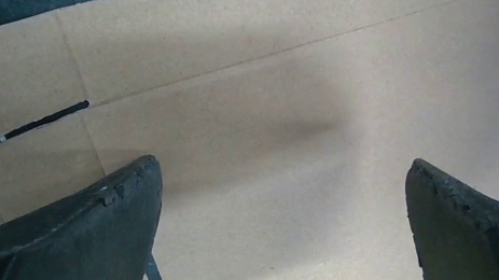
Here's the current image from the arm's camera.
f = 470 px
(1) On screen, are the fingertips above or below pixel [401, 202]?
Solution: above
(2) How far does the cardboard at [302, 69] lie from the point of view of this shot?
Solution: ~159mm
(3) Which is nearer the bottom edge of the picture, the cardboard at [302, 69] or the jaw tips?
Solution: the jaw tips
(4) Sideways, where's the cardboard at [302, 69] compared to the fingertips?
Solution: right by 7mm
